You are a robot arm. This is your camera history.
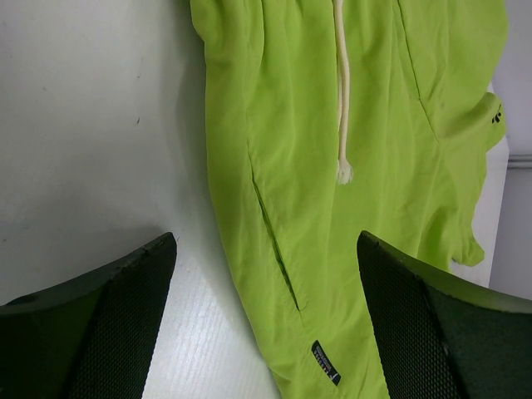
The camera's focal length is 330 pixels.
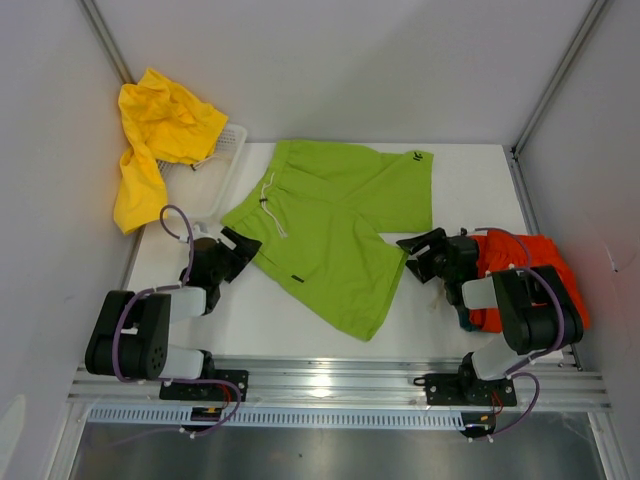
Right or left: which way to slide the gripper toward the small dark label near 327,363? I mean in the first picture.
Right
